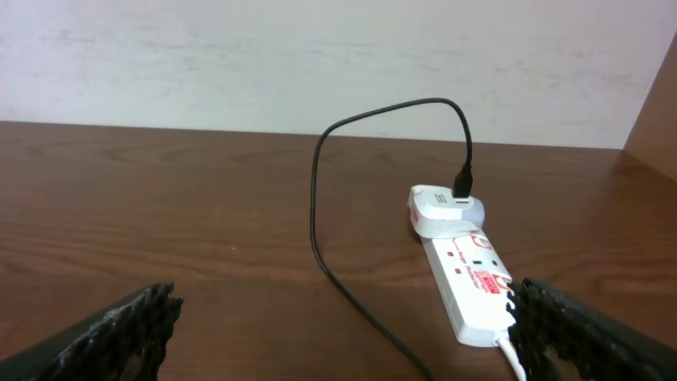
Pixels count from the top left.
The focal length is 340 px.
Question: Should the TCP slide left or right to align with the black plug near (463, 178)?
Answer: Going by the photo, right.

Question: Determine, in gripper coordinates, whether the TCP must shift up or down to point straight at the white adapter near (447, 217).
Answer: Move the gripper down.

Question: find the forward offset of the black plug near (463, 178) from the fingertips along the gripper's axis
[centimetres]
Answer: 25.1 centimeters more.

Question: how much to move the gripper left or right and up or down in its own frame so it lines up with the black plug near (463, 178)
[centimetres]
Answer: The gripper should go 12.9 centimeters right and 6.4 centimeters down.

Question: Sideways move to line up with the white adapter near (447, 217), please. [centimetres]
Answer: Estimate: 10.9 centimeters right.

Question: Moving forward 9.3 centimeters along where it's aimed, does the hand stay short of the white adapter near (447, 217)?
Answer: Yes

